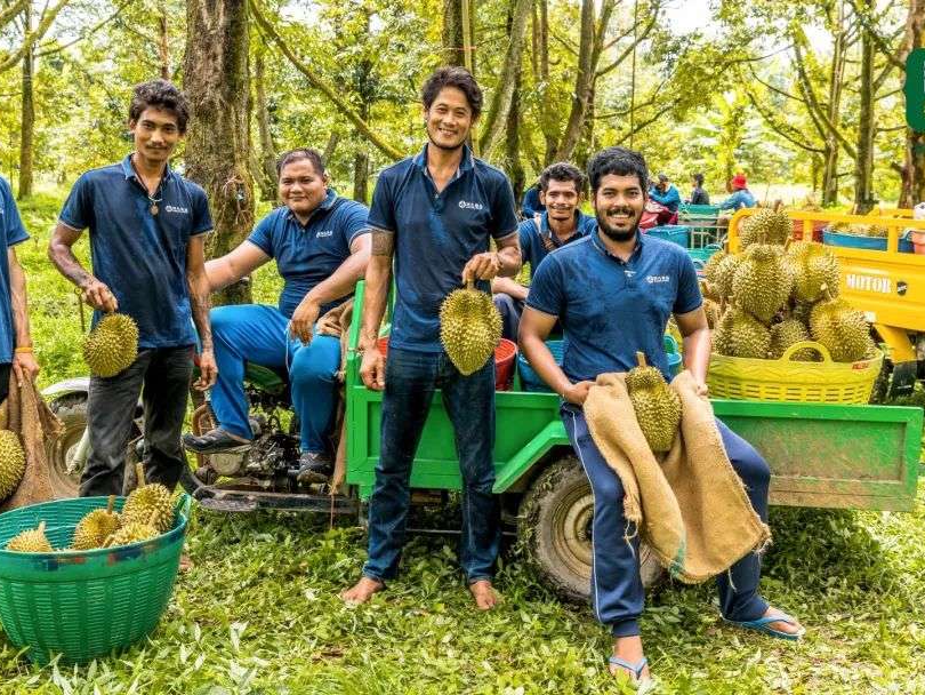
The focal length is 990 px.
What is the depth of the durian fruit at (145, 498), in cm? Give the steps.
Opposite edges: (143, 466), (124, 524)
Real span ≈ 22.6 cm
Apparent span = sqrt((143 - 124)^2 + (524 - 466)^2) = 61 px
Depth = focal length * real span / apparent span = 990 * 22.6 / 61 = 366.8 cm
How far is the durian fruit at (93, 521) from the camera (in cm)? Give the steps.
Opposite edges: (116, 497), (74, 550)
Real span ≈ 24.5 cm
Apparent span = sqrt((116 - 74)^2 + (550 - 497)^2) = 68 px
Depth = focal length * real span / apparent span = 990 * 24.5 / 68 = 356.7 cm
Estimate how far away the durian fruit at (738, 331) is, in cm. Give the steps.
Opposite edges: (713, 332), (770, 332)
Real span ≈ 26.8 cm
Apparent span = 770 - 713 = 57 px
Depth = focal length * real span / apparent span = 990 * 26.8 / 57 = 465.5 cm
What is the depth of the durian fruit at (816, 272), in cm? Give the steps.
Opposite edges: (812, 242), (812, 303)
Real span ≈ 29.5 cm
Apparent span = 303 - 242 = 61 px
Depth = focal length * real span / apparent span = 990 * 29.5 / 61 = 478.8 cm
